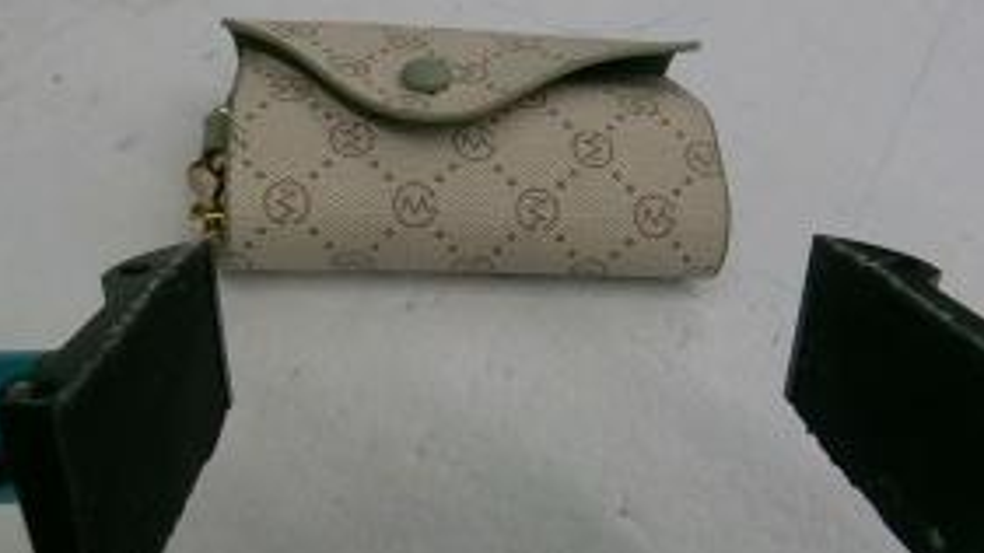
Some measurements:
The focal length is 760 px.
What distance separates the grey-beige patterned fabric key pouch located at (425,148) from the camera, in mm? Maybe 147 millimeters.
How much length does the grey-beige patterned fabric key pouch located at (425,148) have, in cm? It's about 10.6 centimeters long.
